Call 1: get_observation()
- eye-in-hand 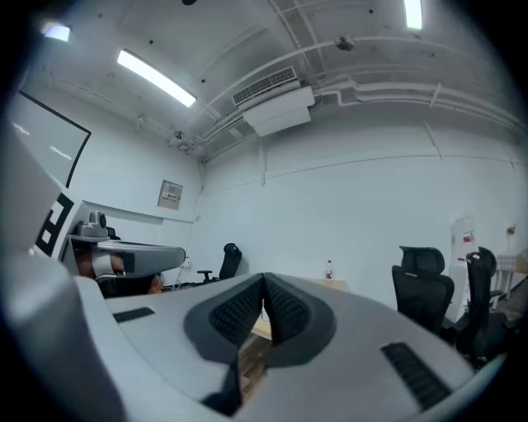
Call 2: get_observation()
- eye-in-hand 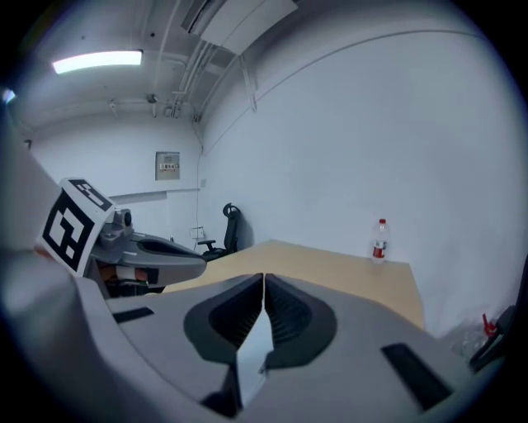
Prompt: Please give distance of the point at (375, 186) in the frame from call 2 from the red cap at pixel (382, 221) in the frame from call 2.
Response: 18 cm.

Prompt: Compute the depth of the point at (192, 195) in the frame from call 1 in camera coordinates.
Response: 253 cm.

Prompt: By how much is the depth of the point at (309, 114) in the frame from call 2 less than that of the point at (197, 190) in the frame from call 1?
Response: 194 cm.

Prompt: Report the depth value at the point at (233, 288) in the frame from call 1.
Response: 7 cm.

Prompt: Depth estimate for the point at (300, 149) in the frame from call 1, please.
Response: 174 cm.

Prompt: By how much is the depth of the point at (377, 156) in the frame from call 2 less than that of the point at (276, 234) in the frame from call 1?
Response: 115 cm.

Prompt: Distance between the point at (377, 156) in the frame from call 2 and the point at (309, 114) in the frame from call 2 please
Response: 52 cm.

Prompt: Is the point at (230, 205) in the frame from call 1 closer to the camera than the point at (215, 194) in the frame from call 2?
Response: No.

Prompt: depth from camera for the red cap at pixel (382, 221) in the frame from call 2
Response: 49 cm.

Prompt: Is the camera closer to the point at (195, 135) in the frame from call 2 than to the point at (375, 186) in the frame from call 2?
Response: No.

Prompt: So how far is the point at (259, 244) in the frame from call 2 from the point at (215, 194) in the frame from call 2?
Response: 124 cm.

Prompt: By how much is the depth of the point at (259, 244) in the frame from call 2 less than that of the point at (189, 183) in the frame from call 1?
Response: 149 cm.

